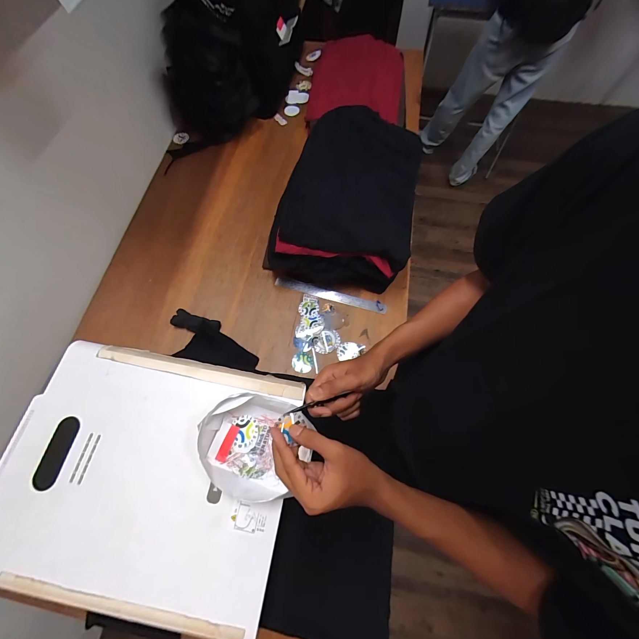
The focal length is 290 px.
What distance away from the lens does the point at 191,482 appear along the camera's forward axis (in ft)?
1.72

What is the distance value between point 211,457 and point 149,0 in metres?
1.25

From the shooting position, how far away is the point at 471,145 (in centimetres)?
178.4

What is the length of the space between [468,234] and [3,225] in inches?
82.11

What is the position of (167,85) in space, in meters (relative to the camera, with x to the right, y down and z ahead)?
(-0.510, -0.791, 0.960)

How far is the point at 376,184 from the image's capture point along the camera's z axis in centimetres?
90.3

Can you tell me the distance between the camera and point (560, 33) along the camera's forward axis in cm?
125.1

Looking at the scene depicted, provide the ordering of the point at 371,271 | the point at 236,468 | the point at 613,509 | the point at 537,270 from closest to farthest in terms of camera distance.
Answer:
the point at 613,509 → the point at 537,270 → the point at 236,468 → the point at 371,271

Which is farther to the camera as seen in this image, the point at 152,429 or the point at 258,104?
the point at 258,104

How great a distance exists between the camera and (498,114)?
1.58m

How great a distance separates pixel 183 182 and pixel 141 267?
313 mm

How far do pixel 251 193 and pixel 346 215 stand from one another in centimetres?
35.1

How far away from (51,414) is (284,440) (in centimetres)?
51.6

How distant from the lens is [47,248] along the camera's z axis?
0.86 metres

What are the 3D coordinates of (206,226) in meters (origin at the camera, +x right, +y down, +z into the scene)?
(-0.358, -0.296, 0.911)

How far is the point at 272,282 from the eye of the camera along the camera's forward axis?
833mm

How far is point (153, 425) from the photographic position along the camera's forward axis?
55.2 centimetres

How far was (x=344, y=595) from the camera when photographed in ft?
1.78

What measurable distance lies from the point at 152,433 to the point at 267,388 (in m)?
0.23

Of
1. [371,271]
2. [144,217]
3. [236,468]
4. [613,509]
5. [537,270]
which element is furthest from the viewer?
[144,217]

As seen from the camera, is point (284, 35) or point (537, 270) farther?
point (284, 35)

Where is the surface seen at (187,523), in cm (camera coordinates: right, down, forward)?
(-22.8, 35.1, 50.4)

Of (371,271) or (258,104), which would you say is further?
(258,104)
